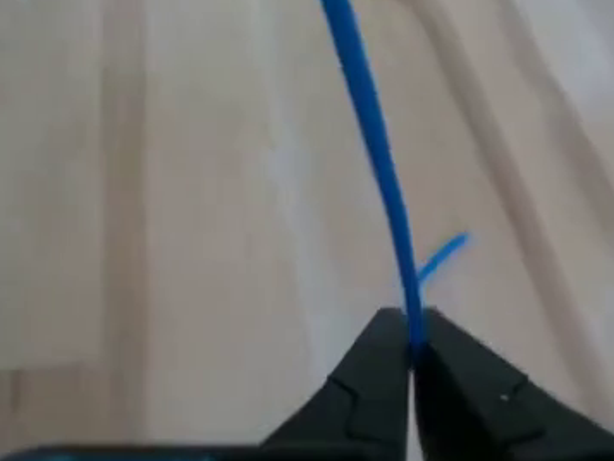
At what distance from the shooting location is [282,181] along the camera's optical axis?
0.15 metres

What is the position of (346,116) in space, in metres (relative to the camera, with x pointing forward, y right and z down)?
(0.175, 0.013, -0.036)

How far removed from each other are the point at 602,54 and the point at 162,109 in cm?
20.8

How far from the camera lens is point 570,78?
0.755 feet

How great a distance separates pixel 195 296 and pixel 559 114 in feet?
0.54

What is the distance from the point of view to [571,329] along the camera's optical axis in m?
0.16

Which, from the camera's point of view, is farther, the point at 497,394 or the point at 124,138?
the point at 124,138

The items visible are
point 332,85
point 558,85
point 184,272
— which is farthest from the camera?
point 558,85

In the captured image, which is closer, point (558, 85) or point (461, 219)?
point (461, 219)

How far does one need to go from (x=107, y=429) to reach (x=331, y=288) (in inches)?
2.35

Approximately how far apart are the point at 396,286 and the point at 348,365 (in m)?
0.07

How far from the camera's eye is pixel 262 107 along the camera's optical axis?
0.545 feet

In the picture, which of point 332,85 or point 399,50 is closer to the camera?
point 332,85

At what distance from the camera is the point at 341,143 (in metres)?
0.17

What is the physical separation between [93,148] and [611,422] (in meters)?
0.15

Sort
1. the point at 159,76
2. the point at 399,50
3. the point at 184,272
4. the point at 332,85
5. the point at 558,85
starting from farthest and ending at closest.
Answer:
1. the point at 558,85
2. the point at 399,50
3. the point at 332,85
4. the point at 159,76
5. the point at 184,272

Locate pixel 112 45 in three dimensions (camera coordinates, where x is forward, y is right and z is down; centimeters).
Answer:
(16.0, -5.4, -5.2)

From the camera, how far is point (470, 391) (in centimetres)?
6.7

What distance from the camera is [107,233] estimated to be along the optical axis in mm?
131

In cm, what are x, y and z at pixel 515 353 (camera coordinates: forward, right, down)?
(14.8, 5.8, 3.4)

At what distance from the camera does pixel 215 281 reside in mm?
133

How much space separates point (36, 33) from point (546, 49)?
197 millimetres

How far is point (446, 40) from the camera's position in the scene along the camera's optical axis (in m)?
0.21
